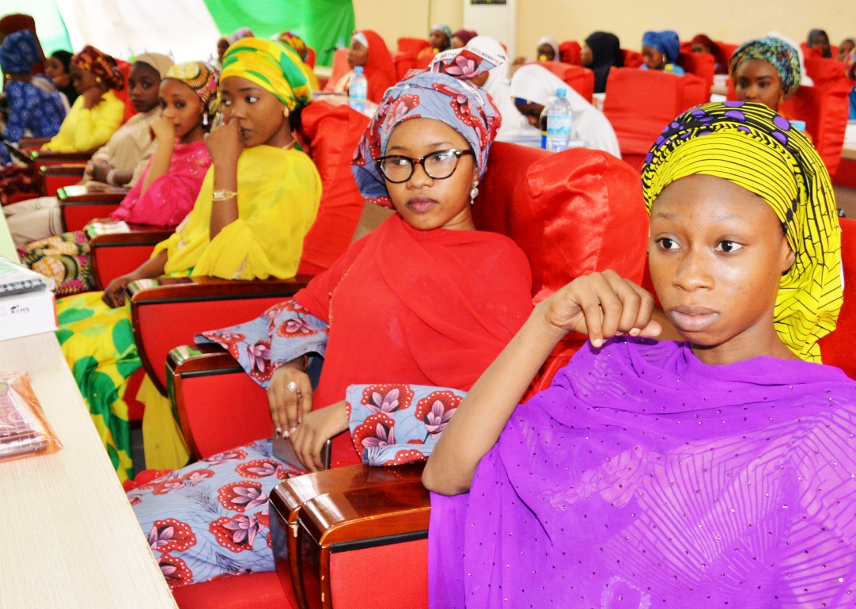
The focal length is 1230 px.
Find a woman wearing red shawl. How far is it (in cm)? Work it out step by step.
Location: (359, 329)
Endpoints: (176, 586), (497, 115)
Size in pixels = √((497 − 176)² + (586 − 115)²) = 570 px
True size ≈ 87.0 cm
Distance = focal length × true size / size in pixels = 1230 × 87.0 / 570 = 187.7 cm
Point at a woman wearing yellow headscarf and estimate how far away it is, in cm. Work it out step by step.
Location: (208, 240)
Endpoints: (102, 439), (297, 58)
Size in pixels = √((297 − 102)² + (439 − 58)²) = 428 px
True size ≈ 85.8 cm
Distance = focal length × true size / size in pixels = 1230 × 85.8 / 428 = 246.6 cm
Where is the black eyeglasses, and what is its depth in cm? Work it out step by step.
Location: (428, 163)
Endpoints: (380, 169), (473, 155)
Size in pixels = √((473 − 380)² + (169 − 155)²) = 94 px
True size ≈ 14.5 cm
Distance = focal length × true size / size in pixels = 1230 × 14.5 / 94 = 189.7 cm
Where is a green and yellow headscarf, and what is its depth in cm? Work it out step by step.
Location: (781, 187)
Endpoints: (703, 104), (837, 317)
Size in pixels = √((837 − 703)² + (317 − 104)²) = 252 px
True size ≈ 28.5 cm
Distance = focal length × true size / size in pixels = 1230 × 28.5 / 252 = 139.1 cm
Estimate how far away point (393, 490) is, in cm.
156.6
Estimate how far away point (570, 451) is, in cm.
148.5
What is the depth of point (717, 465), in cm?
134.2
